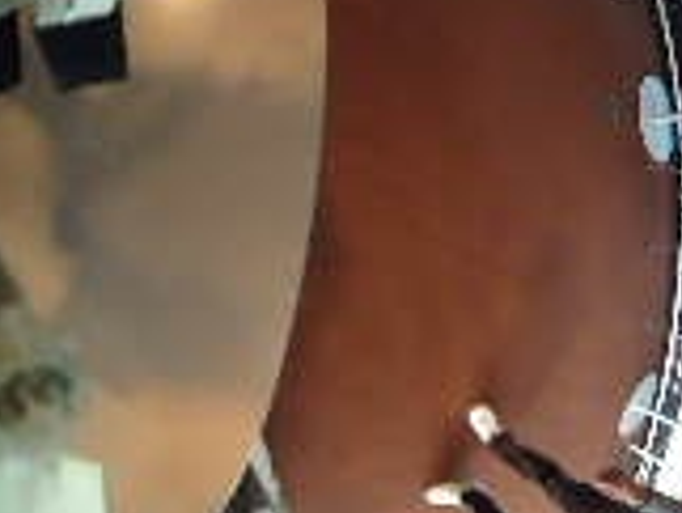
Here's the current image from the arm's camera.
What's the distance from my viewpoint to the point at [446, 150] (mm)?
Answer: 1018 mm.
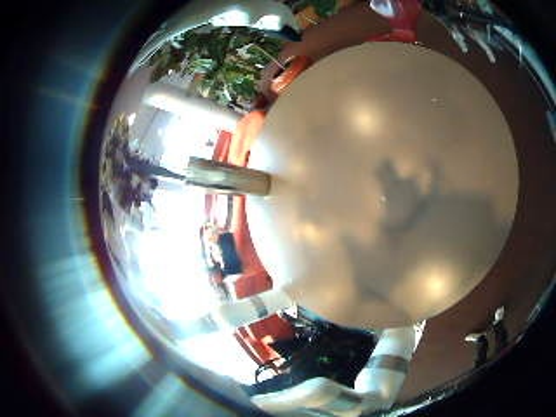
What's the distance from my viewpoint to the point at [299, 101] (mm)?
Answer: 421 mm.
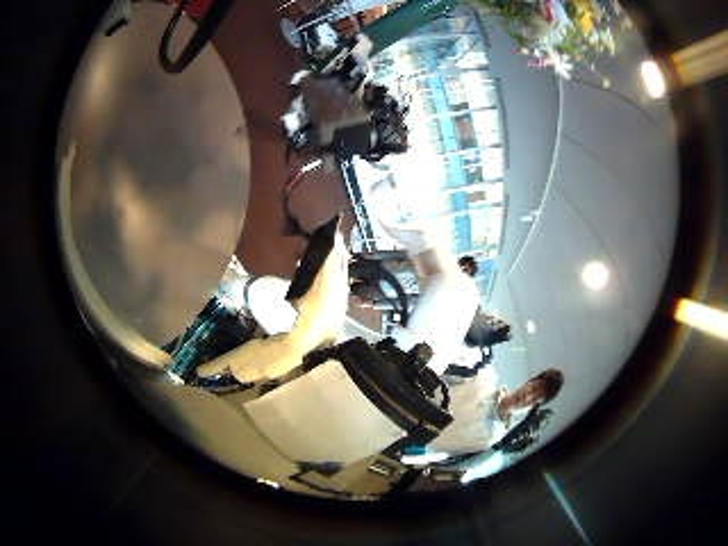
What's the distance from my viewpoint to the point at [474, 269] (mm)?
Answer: 1221 mm.
